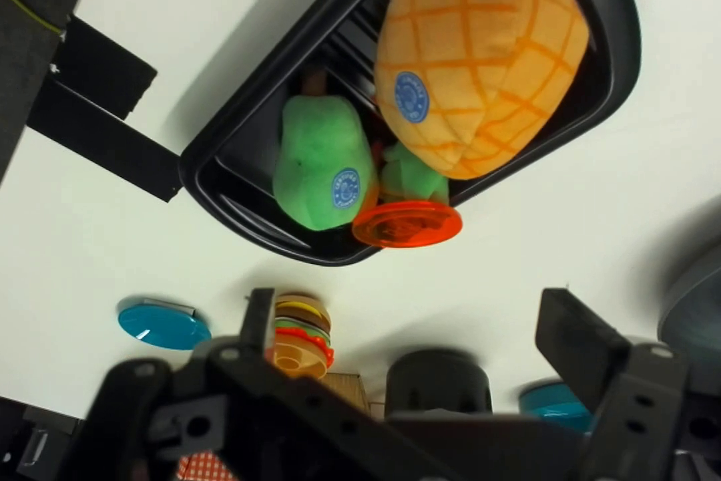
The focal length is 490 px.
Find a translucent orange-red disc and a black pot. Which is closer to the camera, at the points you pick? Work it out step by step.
Translucent orange-red disc: at (406, 224), depth ~ 30.1 cm
Black pot: at (436, 381), depth ~ 51.4 cm
Depths: 30.1 < 51.4
Answer: translucent orange-red disc
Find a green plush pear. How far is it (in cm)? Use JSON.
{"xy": [324, 160], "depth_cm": 26.9}
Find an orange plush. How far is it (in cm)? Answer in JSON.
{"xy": [481, 87], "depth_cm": 19.1}
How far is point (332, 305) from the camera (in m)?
0.487
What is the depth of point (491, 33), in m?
0.185
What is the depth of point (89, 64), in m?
0.286
